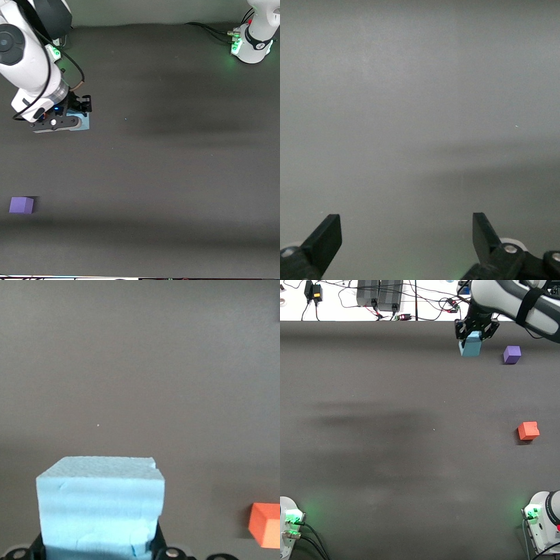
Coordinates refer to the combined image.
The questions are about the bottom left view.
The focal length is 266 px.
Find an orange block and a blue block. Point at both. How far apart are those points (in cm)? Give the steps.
Orange block: pixel (273, 525), depth ≈ 47.6 cm
Blue block: pixel (100, 515), depth ≈ 11.4 cm
Offset in the image plane ≈ 31.7 cm
Depth offset = 47.6 − 11.4 = 36.2 cm
Distance = √(offset in the image plane² + depth offset²) = √(31.7² + 36.2²) = 48.1 cm
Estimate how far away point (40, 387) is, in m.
0.49
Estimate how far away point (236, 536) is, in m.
0.55
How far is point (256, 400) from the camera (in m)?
0.48
